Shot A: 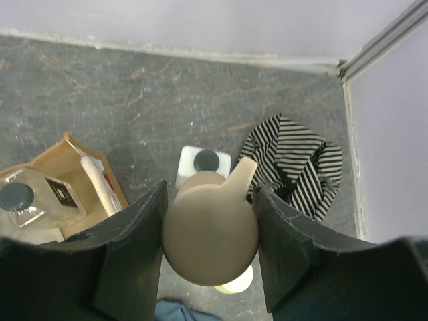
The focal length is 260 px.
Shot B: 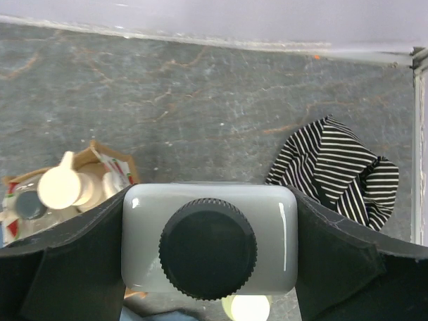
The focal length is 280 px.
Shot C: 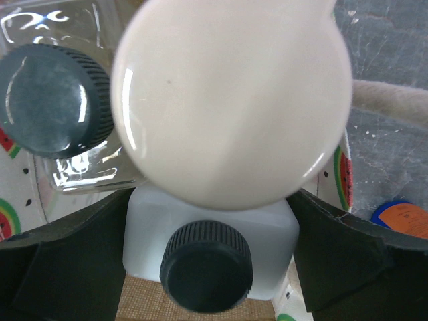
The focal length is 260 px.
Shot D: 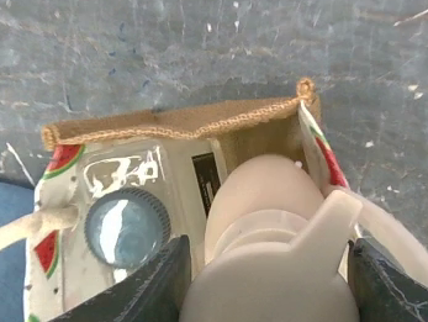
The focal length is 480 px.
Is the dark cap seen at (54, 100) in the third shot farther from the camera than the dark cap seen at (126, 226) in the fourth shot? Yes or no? No.
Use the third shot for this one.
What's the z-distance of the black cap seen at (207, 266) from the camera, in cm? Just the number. 9.3
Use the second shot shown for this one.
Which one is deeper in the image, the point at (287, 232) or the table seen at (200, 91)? table seen at (200, 91)
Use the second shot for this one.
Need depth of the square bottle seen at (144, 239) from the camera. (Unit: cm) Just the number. 11.1
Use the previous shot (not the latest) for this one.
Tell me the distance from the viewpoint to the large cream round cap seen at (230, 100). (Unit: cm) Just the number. 5.0
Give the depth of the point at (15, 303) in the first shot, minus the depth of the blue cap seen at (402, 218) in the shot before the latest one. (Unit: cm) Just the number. -21.4
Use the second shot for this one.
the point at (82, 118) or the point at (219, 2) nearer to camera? point at (219, 2)
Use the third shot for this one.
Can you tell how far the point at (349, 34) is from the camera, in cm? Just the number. 23.2
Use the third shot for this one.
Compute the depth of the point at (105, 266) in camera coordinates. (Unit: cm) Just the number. 10.2
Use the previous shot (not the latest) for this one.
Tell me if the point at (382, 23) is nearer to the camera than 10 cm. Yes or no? No.
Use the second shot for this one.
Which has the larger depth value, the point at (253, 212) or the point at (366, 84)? point at (366, 84)
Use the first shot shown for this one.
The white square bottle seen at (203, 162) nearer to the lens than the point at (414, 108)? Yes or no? Yes.
